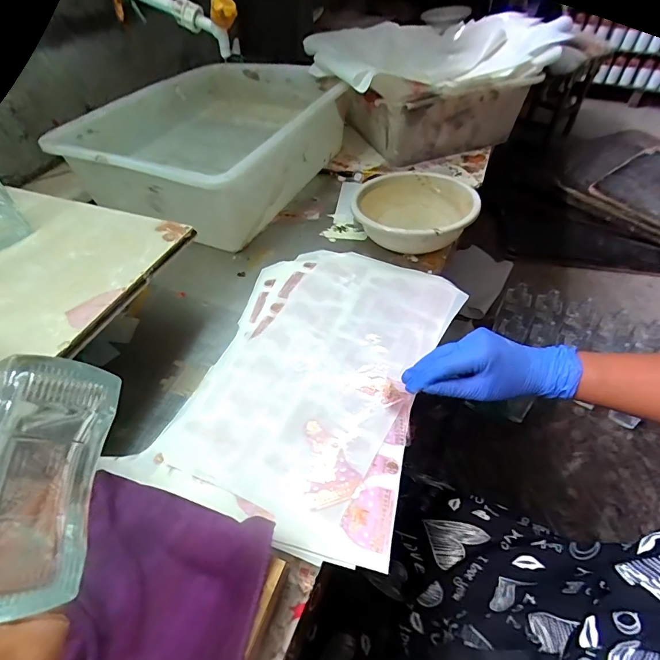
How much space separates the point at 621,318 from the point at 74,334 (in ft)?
3.713

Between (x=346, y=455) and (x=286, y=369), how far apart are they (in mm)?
131

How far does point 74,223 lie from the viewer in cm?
51.5

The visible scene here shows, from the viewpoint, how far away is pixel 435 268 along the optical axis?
24.63 inches

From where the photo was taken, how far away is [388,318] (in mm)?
554

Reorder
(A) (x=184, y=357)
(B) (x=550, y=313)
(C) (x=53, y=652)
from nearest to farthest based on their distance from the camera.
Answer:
1. (C) (x=53, y=652)
2. (A) (x=184, y=357)
3. (B) (x=550, y=313)

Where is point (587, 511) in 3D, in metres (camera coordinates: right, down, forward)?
(0.527, 0.372, 0.852)

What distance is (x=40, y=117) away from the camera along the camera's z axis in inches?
33.15

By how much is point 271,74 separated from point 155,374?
0.690m

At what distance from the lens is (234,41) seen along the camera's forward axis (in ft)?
3.844

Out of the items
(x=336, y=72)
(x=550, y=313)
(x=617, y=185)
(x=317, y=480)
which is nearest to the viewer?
(x=317, y=480)

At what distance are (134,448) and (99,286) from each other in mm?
180

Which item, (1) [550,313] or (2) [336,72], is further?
(1) [550,313]

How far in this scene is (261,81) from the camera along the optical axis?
2.908ft

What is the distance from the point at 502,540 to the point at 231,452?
31.1 cm

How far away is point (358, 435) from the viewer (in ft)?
1.451

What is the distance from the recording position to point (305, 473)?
0.415 meters

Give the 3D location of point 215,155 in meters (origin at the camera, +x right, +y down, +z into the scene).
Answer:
(-0.207, -0.317, 0.755)

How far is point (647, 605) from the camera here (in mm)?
210

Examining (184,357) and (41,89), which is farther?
(41,89)

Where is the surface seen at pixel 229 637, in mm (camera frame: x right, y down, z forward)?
(-72, 219, 297)

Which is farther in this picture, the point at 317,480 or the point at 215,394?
the point at 215,394

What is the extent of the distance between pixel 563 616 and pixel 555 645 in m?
0.025
